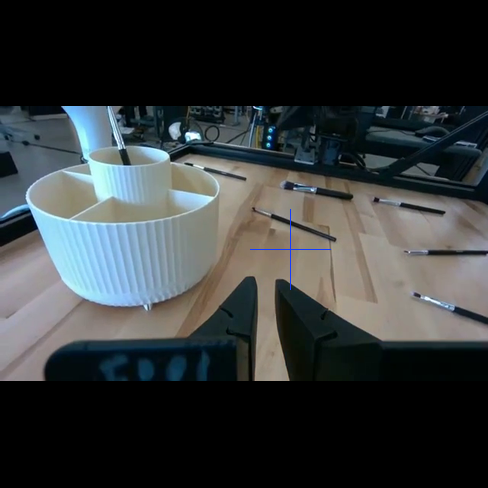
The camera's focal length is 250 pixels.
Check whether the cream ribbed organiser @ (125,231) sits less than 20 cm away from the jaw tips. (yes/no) yes
